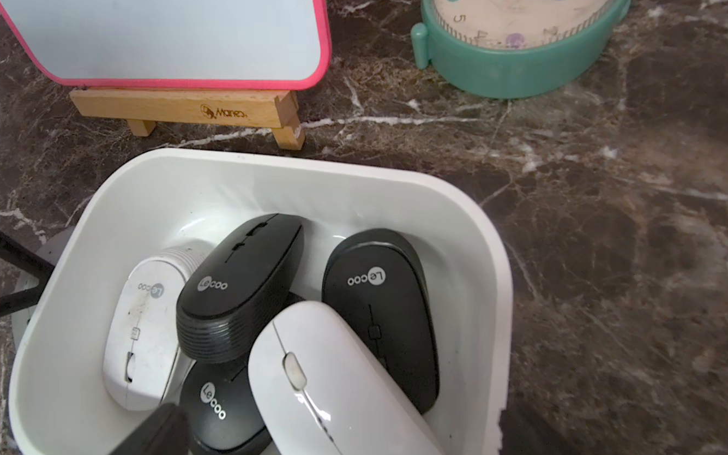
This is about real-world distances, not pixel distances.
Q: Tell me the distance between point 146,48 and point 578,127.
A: 296mm
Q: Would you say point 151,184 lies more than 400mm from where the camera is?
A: no
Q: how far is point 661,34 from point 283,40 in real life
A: 244mm
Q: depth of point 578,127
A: 239mm
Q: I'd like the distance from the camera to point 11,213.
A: 332mm
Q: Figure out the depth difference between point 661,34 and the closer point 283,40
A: 33mm
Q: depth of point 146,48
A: 248mm
